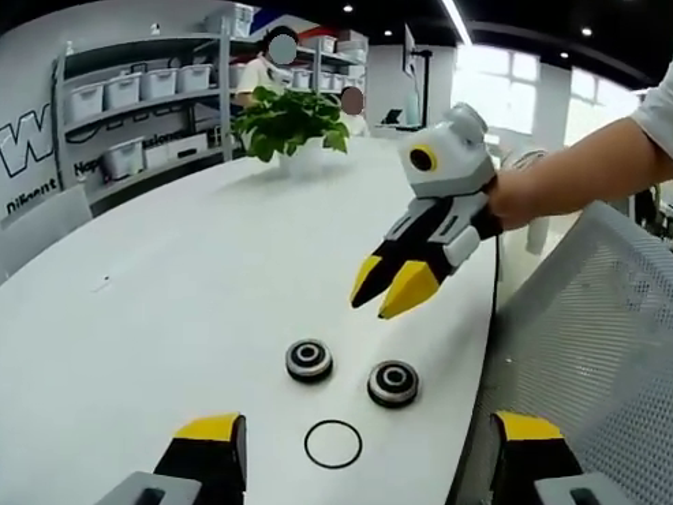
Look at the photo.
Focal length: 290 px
the small metal wheel at (392, 384) - width - 0.043 m.
nearer the camera, the small metal wheel at (392, 384) or the potted plant - The small metal wheel.
